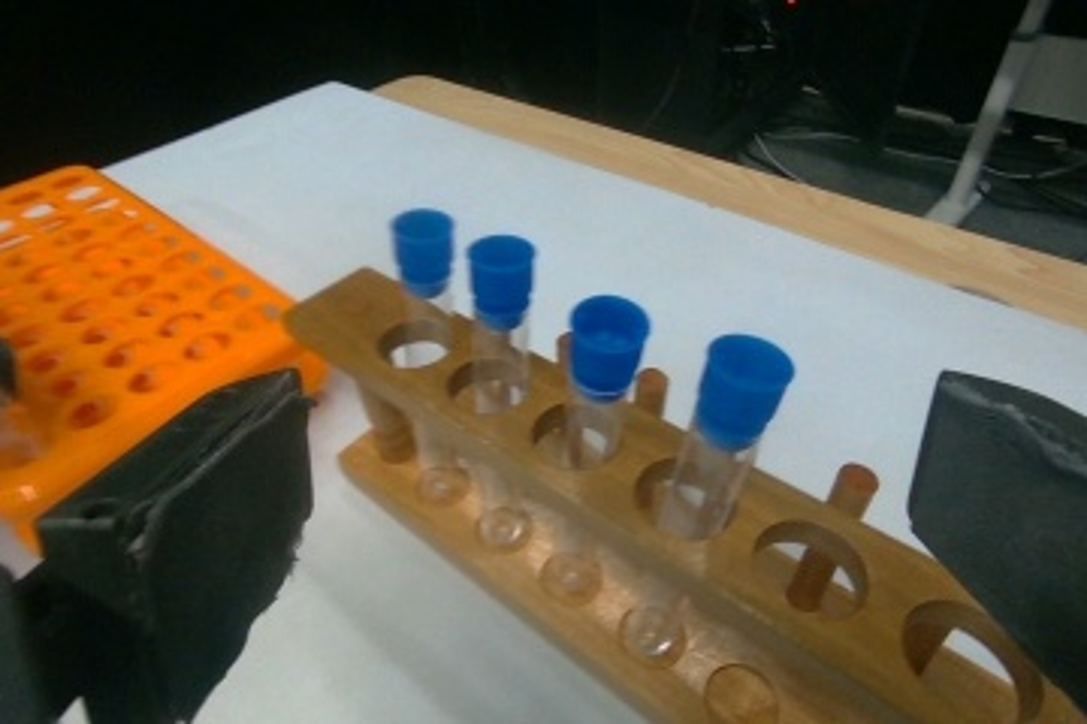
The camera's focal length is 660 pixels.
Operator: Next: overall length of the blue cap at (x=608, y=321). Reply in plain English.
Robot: At full length, the blue cap at (x=608, y=321) measures close to 2.2 centimeters.
